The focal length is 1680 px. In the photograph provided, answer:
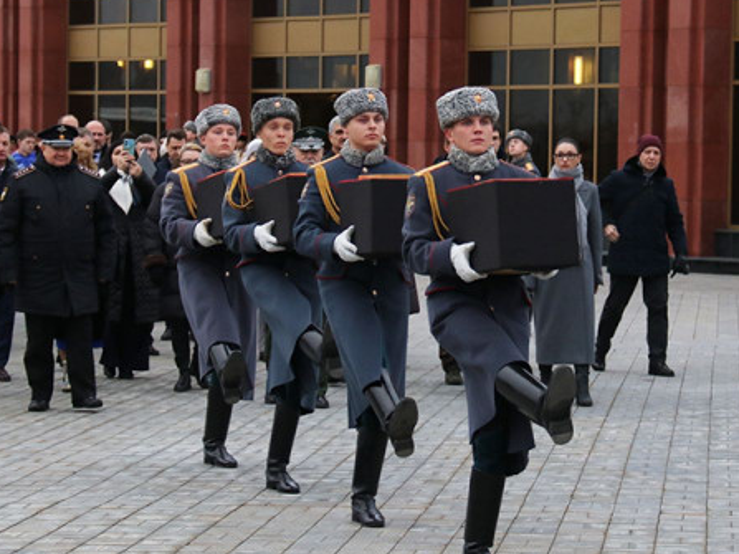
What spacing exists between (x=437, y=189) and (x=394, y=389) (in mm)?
1273

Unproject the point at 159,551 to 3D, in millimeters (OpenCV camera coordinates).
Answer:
(-948, 1239, 7597)

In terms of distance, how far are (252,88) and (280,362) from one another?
1055 inches

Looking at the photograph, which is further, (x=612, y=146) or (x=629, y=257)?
(x=612, y=146)

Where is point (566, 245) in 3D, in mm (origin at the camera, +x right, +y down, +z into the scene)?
(821, -131, 7026)

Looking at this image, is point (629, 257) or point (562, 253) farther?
point (629, 257)

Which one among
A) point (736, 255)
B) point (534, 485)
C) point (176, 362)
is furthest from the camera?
point (736, 255)

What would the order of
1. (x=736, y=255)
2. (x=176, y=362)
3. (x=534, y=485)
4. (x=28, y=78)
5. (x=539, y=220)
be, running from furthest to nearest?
(x=28, y=78), (x=736, y=255), (x=176, y=362), (x=534, y=485), (x=539, y=220)

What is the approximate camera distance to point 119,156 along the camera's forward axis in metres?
14.4

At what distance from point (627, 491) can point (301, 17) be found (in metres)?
26.5

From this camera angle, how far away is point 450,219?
7.40 meters

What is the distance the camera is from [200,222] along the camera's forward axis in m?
9.90

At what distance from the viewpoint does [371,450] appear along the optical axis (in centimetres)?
837

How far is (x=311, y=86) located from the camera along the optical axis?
1371 inches

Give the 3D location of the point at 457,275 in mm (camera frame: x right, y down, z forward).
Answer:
(378, -7, 7265)

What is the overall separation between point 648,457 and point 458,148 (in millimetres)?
3459

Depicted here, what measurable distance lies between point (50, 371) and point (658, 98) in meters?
19.0

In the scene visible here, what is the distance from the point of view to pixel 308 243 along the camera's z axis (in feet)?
27.9

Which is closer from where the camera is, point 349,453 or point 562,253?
point 562,253

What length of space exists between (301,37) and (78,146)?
2105cm

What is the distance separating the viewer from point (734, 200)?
2925cm

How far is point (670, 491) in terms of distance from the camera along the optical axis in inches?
361

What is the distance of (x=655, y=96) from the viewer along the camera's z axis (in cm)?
2934
